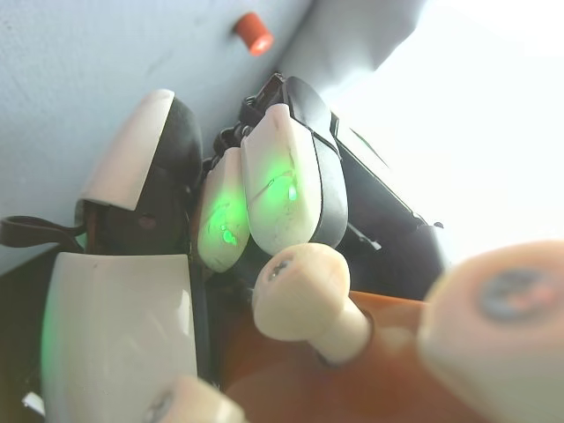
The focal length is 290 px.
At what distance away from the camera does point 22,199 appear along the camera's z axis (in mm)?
343

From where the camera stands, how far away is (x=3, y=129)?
23.7 centimetres

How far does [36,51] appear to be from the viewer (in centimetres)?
20.1

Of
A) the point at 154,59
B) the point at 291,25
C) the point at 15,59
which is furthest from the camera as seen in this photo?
the point at 291,25

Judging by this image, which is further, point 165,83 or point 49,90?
point 165,83

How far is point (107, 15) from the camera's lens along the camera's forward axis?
21.3cm

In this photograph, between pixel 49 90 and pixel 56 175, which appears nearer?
pixel 49 90

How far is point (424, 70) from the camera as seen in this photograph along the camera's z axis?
35.3 centimetres

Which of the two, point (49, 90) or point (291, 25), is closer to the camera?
point (49, 90)

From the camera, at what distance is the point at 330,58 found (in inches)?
15.52

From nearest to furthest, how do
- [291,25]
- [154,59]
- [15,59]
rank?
[15,59] < [154,59] < [291,25]

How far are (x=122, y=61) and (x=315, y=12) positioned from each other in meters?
0.251

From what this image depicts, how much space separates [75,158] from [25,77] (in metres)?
0.147

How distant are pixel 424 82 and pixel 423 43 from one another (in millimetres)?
46

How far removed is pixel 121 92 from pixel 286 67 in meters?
0.254

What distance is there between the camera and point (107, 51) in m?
0.242

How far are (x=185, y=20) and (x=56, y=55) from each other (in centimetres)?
11.3

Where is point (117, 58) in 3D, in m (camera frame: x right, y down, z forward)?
(-0.164, -0.148, 0.255)

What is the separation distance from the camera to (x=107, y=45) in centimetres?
23.7

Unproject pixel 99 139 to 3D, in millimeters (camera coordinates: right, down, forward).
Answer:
(-239, -101, 340)

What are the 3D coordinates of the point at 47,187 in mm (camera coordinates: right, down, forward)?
(-316, -47, 355)

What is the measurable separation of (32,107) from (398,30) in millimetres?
365

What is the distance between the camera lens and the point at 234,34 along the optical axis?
33.3 centimetres
